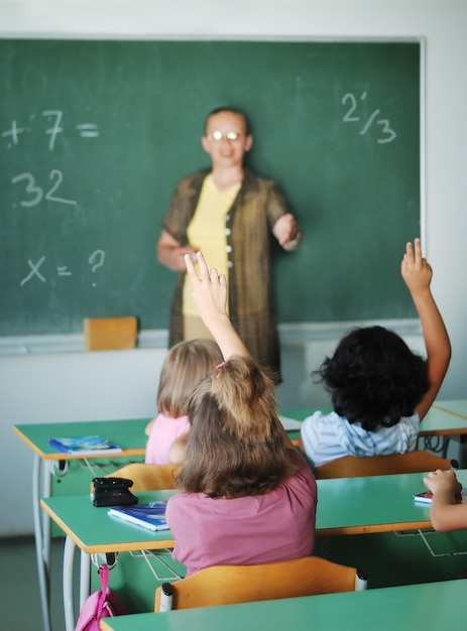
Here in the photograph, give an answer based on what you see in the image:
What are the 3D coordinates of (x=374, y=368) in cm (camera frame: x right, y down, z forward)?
(48, 18, 326)

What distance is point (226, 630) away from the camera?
1.71 m

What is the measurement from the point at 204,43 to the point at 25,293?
63.8 inches

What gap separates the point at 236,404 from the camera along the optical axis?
217 centimetres

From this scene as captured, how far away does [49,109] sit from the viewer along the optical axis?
4941 millimetres

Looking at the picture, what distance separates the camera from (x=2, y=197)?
4902 millimetres

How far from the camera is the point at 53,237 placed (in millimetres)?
4992

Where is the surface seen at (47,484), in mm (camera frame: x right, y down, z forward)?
(-734, 668, 3812)

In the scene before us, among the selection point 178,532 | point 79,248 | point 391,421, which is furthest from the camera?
point 79,248

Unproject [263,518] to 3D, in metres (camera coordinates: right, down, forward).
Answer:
(0.07, 0.46, 2.18)

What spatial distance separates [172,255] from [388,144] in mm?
1393

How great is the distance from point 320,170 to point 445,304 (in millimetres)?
1081

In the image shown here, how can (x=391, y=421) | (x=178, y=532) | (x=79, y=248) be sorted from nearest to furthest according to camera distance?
1. (x=178, y=532)
2. (x=391, y=421)
3. (x=79, y=248)

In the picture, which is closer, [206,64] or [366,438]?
[366,438]

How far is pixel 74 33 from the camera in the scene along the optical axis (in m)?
4.93

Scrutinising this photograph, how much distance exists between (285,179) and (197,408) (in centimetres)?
326

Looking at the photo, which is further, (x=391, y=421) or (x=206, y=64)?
(x=206, y=64)

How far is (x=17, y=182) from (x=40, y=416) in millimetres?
1222

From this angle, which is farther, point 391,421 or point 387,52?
point 387,52

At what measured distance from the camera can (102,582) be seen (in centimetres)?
238

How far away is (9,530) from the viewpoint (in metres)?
5.13

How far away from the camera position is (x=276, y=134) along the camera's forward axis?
5.27 meters

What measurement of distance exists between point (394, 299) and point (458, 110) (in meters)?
1.14
